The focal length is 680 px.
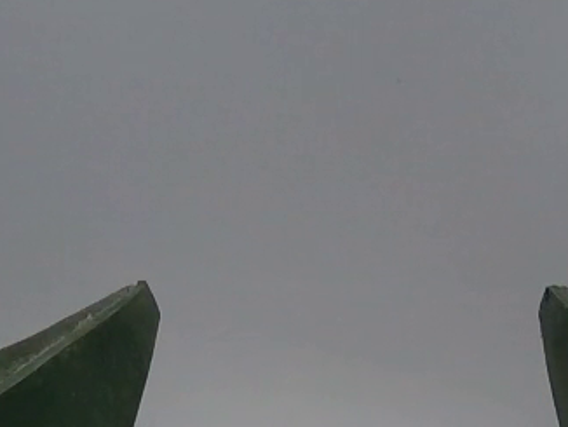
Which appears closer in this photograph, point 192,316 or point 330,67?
point 330,67

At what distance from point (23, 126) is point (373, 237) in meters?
0.386

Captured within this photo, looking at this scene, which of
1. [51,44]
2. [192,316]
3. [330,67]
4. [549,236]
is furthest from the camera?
[549,236]

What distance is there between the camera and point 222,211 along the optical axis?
0.757 meters

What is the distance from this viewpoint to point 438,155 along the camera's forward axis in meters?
0.779

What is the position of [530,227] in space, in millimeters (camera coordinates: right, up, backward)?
(312, -18, -834)

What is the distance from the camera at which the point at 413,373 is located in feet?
2.859

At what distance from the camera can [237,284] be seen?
2.586 feet

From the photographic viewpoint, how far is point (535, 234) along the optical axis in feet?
2.747

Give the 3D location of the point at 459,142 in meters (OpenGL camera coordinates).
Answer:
(0.204, 0.083, -0.778)

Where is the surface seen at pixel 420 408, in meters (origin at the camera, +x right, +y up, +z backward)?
(0.182, -0.260, -0.891)

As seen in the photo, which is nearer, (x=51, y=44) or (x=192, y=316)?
(x=51, y=44)

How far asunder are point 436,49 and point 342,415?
46.8 centimetres

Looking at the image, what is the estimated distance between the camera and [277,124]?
736 millimetres

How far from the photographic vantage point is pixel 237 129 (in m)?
0.731

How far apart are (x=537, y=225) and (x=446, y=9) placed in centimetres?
29.8

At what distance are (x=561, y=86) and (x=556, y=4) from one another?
0.096 meters

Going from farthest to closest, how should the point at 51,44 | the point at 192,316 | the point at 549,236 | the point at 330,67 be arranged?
the point at 549,236, the point at 192,316, the point at 330,67, the point at 51,44

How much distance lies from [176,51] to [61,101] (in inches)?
4.74

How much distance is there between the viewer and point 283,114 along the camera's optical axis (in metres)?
0.734

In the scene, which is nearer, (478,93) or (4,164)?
(4,164)

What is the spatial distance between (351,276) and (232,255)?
143mm

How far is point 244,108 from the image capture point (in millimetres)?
725
